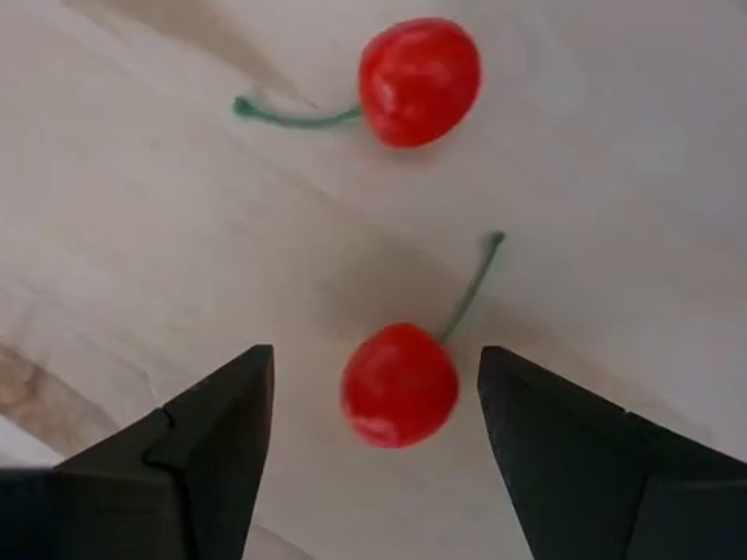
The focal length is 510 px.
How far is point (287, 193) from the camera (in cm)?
12.1
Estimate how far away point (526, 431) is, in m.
0.09
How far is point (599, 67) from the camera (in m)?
0.12
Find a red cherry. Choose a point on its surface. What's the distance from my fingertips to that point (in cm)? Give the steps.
Where the fingertips would meet: pixel (388, 373), depth ≈ 11.0 cm
Red cherry: pixel (402, 380), depth ≈ 9.9 cm
Forward = object depth − fingertip depth = 9.9 − 11.0 = -1.1 cm
Right of the fingertips ≈ 0.2 cm
Down from the fingertips ≈ 0.0 cm
Straight-line distance = √(forward² + right² + down²) = √((-1.1)² + 0.2² + 0.0²) = 1.1 cm
